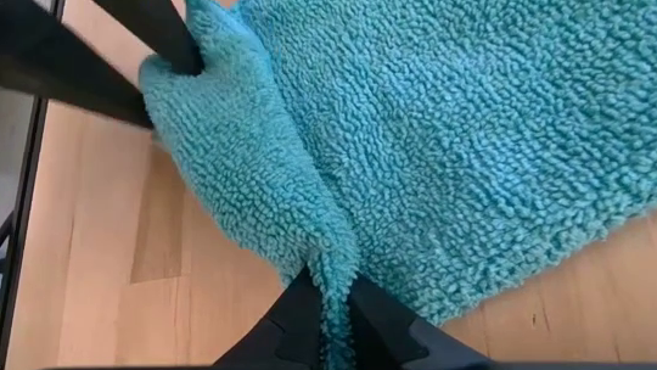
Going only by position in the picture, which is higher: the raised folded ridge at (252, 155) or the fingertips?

The raised folded ridge at (252, 155).

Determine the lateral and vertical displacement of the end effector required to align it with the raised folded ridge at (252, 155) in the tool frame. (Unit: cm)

Left 2.2cm, up 3.1cm.

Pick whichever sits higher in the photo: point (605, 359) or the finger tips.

The finger tips.

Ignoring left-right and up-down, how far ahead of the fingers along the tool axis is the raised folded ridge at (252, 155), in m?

0.024m.

